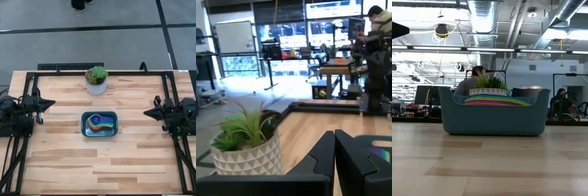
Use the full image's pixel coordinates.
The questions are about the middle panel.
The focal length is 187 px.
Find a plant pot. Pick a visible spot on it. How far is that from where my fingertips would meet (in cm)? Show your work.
Where the fingertips would meet: at (333, 138), depth ≈ 11.0 cm
Plant pot: at (248, 158), depth ≈ 32.8 cm
Forward = object depth − fingertip depth = 32.8 − 11.0 = 21.8 cm
Right of the fingertips ≈ -13.0 cm
Down from the fingertips ≈ 7.5 cm
Straight-line distance = √(forward² + right² + down²) = √(21.8² + (-13.0)² + 7.5²) = 26.5 cm
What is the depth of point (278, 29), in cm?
405.2
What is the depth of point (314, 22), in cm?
391.4
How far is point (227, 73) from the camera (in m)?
4.049
